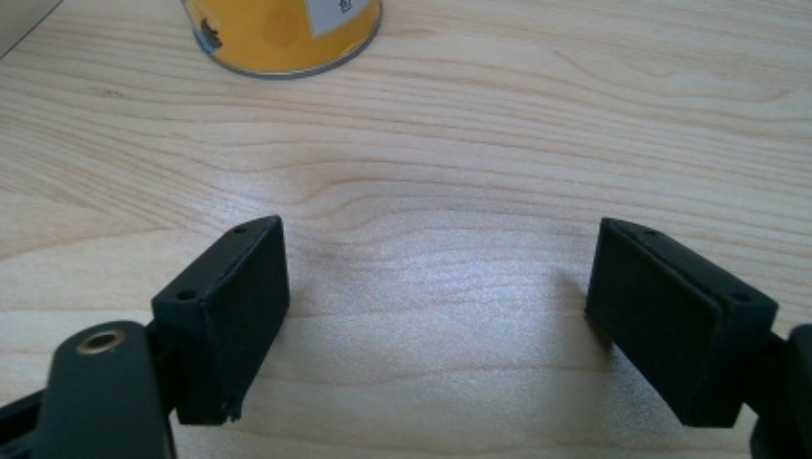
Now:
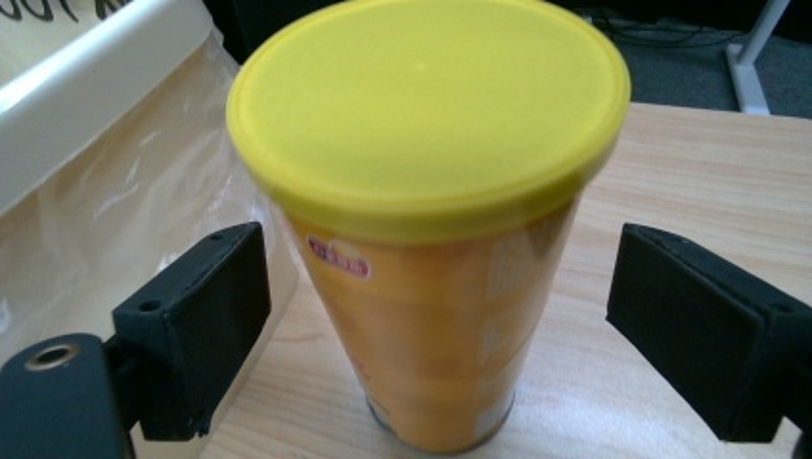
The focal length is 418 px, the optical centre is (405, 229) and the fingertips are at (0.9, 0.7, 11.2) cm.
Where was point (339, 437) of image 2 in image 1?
[158, 71]
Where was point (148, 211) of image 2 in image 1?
out of view
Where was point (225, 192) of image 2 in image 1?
out of view
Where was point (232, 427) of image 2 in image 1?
[11, 69]
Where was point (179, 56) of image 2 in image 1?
out of view
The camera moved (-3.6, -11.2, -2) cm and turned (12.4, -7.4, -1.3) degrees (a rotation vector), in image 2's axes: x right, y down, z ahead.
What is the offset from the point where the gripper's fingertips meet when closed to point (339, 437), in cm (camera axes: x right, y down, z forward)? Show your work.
In image 1: (158, 71)
Lens distortion: small
With the camera's turn undone = (158, 71) rotated by (-12.4, 7.4, 1.3) degrees = (239, 170)
Shift in y = 170 − 437 = -267 px
Pixels from centre = 170 − 229 = -59 px
Depth = (focal length × move down − pixels from centre × move ahead) / shift = (418 × (-11.2) − (-59) × (-2)) / (-267) = (-4681.6 − 118) / (-267) = -4799.6 / (-267) = 18.0 cm
Right of the camera = (x − centre x) × depth / focal length = (339 − 405) × 18.0 / 418 = -2.8 cm
Down from the camera = (y − centre y) × depth / focal length = (437 − 229) × 18.0 / 418 = 9.0 cm
Offset = (right, down, depth) − fingertips = (-2.8, 9.0, 18.0) − (0.9, 0.7, 11.2) = (-3.7, 8.3, 6.8) cm
Would closing now pinch that exact spot? no
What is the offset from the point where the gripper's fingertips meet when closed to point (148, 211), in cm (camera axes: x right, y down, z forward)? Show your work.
In image 1: out of view, so can't triangulate
Depth by eye ≈ 11.9 cm
Right of the camera = (x − centre x) × depth / focal length = (148 − 405) × 11.9 / 418 = -7.3 cm
Down from the camera = (y − centre y) × depth / focal length = (211 − 229) × 11.9 / 418 = -0.5 cm
Offset = (right, down, depth) − fingertips = (-7.3, -0.5, 11.9) − (0.9, 0.7, 11.2) = (-8.2, -1.2, 0.7) cm
Would closing now pinch that exact spot? no
